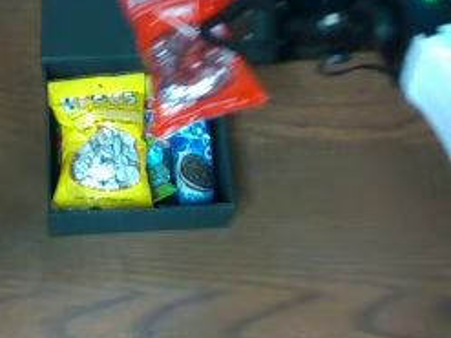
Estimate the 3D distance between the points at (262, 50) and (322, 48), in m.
0.051
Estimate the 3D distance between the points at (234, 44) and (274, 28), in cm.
7.3
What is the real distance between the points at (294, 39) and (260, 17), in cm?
4.5
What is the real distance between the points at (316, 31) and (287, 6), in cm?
3.3
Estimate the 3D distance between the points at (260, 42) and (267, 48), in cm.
1.1
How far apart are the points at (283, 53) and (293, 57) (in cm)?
1.8
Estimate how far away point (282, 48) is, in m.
0.696
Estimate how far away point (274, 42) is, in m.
0.692
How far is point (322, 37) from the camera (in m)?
0.695
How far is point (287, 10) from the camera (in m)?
0.700
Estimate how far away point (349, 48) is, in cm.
69.2
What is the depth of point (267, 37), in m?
0.700
